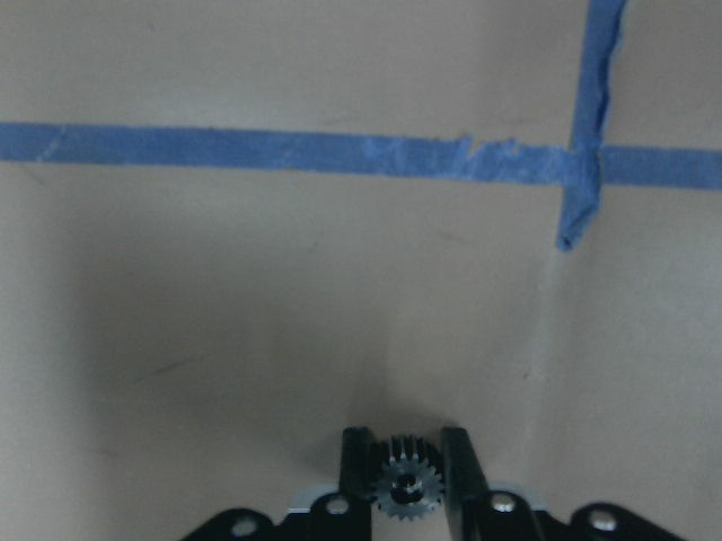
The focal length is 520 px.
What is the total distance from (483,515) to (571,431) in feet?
0.207

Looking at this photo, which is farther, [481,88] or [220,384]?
[220,384]

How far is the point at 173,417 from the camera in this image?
16.3 cm

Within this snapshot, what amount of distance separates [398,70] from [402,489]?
4.49 inches

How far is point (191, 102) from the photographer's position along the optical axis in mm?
140

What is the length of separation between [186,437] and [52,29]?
0.122 metres

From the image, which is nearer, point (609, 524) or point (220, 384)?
point (609, 524)

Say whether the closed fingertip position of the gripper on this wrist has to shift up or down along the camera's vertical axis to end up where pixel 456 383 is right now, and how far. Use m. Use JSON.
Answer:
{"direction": "up", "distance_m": 0.024}

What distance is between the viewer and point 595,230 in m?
0.145

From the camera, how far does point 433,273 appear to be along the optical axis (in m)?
0.149

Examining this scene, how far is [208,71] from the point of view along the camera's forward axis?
138 mm

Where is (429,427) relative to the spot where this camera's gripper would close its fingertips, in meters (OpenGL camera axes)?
(0.008, 0.010, 0.000)

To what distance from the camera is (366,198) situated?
14.5 centimetres

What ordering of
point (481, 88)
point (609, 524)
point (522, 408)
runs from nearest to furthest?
point (609, 524) → point (481, 88) → point (522, 408)

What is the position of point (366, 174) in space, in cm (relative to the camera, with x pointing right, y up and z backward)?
(0.0, 2.6, -14.3)

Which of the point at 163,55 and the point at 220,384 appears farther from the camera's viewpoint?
the point at 220,384

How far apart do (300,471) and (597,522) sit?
9.2 cm

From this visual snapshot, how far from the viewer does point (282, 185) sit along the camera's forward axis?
145mm

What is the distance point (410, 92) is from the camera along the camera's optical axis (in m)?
0.138

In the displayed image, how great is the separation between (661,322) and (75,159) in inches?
6.80

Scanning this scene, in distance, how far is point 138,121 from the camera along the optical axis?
0.465ft

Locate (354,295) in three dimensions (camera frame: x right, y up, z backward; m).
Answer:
(-0.003, -0.008, -0.152)

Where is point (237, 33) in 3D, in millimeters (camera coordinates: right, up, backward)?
(-33, 62, -136)

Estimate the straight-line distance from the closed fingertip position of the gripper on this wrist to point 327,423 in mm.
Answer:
26

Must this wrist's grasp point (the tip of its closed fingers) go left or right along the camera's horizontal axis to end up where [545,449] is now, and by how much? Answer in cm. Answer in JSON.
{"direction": "right", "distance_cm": 4.4}

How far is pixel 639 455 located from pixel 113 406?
0.538ft

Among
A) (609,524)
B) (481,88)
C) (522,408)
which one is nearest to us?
(609,524)
